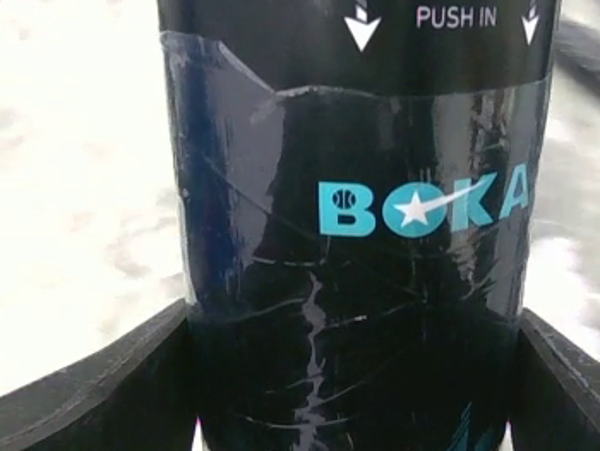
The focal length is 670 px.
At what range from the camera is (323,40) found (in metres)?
0.090

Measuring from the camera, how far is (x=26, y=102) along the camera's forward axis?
1.291 ft

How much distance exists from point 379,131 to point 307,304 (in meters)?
0.029

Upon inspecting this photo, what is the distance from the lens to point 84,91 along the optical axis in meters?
0.391

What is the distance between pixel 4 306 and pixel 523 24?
0.336 m

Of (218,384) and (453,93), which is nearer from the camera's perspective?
(453,93)

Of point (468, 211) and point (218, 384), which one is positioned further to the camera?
point (218, 384)

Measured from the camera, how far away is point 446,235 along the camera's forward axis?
99 millimetres

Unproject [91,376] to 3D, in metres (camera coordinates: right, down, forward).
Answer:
(-0.030, 0.022, 0.103)

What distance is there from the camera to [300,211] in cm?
9.8

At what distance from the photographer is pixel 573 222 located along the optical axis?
1.108 feet

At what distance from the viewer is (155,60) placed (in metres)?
0.389

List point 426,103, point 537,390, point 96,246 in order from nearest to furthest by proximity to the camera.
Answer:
point 426,103 < point 537,390 < point 96,246

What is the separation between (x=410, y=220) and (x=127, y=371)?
0.160ft

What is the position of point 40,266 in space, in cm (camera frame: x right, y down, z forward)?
(-13.4, 2.2, 37.0)

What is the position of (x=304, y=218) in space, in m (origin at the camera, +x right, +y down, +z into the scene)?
(0.001, -0.001, 0.098)

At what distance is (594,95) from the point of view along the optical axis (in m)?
0.350

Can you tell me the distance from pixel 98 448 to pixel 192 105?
51 mm

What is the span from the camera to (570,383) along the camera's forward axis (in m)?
0.095

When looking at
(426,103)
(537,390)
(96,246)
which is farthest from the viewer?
(96,246)

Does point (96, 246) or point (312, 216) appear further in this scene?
point (96, 246)

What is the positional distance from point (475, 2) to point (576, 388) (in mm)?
56

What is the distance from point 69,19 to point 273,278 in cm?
34.8
